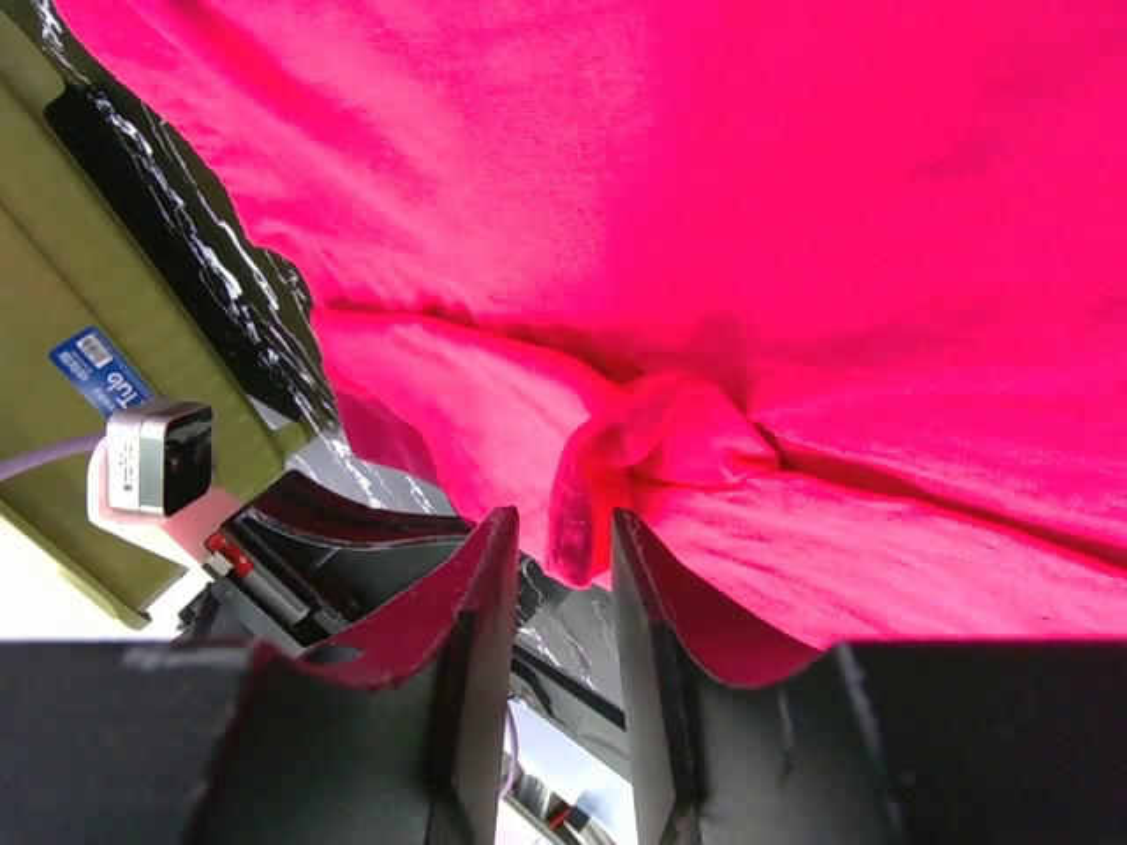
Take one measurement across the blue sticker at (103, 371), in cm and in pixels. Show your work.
True size ≈ 2.9 cm
Edge pixels: (81, 392), (122, 356)
Size in the image = √((122 − 81)² + (392 − 356)²) = 55 px
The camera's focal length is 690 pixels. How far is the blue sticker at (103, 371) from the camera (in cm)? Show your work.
Depth = focal length × true size ÷ size in the image = 690 × 2.9 ÷ 55 = 36.4 cm
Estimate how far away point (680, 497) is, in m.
0.19
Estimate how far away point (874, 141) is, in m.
0.10
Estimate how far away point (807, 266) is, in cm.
12.7
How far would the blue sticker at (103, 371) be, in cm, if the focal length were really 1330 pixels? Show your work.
Depth = focal length × true size ÷ size in the image = 1330 × 2.9 ÷ 55 = 70.1 cm
